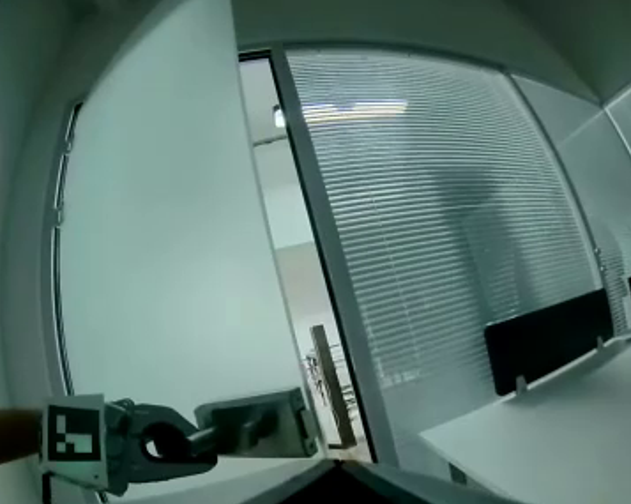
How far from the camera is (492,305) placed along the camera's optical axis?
76.4 cm

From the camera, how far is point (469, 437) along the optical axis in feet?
1.568

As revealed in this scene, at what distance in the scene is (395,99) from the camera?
1.036 metres

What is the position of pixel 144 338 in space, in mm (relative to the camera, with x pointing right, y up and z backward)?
(-497, -221, -668)

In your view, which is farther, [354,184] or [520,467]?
[354,184]

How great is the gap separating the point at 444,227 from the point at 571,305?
0.588m

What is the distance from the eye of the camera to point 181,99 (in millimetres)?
970

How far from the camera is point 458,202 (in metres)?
0.889

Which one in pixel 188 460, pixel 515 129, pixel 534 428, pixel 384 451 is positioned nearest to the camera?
pixel 188 460

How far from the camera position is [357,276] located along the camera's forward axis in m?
0.761

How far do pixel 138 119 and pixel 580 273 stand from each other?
74.43 inches

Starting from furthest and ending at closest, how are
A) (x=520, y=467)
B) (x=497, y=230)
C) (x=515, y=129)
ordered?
(x=515, y=129) > (x=497, y=230) > (x=520, y=467)

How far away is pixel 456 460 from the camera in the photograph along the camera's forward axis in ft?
1.335

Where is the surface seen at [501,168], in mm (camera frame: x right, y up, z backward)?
(749, 385, -976)

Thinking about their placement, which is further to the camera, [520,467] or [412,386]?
[412,386]

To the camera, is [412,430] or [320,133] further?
[320,133]

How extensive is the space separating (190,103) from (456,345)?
1271mm

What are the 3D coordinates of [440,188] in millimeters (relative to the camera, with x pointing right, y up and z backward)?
(435, 242, -902)

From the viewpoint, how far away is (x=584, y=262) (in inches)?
34.39

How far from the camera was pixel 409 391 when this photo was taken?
2.131 ft

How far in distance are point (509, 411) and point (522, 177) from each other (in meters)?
0.958

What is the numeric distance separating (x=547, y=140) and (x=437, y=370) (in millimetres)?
1301

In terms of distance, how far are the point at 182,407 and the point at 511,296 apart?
1.112 metres
